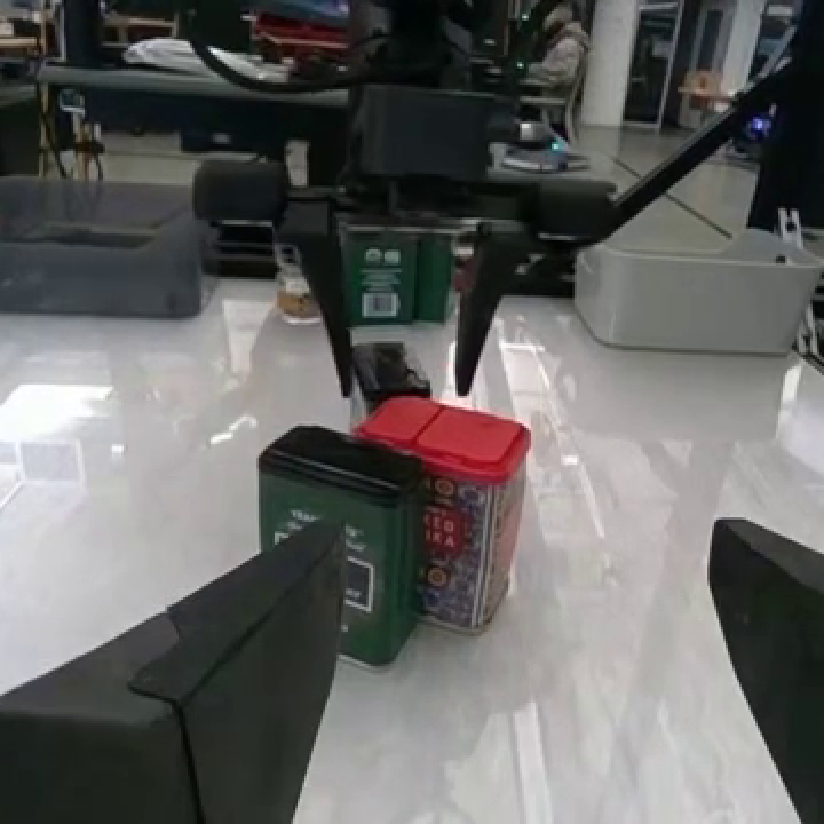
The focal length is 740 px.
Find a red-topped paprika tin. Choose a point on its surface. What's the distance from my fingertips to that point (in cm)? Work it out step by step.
Where the fingertips would meet: pixel (532, 548), depth ≈ 11.0 cm
Red-topped paprika tin: pixel (470, 445), depth ≈ 28.9 cm
Ahead = object depth - fingertip depth = 28.9 - 11.0 = 17.9 cm
Right of the fingertips ≈ -0.8 cm
Down from the fingertips ≈ -0.9 cm
Straight-line distance = √(ahead² + right² + down²) = √(17.9² + (-0.8)² + (-0.9)²) = 17.9 cm
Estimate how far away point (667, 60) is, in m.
3.80
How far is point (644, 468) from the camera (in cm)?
46.0
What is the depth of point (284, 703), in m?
0.08
